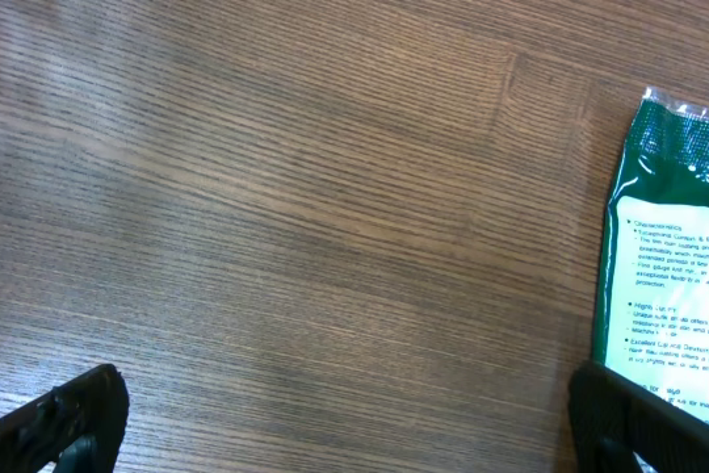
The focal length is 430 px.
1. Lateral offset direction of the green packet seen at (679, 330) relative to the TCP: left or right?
right
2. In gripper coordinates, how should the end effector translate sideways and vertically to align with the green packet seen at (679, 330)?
right: 139 millimeters, down: 41 millimeters
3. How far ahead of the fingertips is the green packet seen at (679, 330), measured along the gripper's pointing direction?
71 millimeters
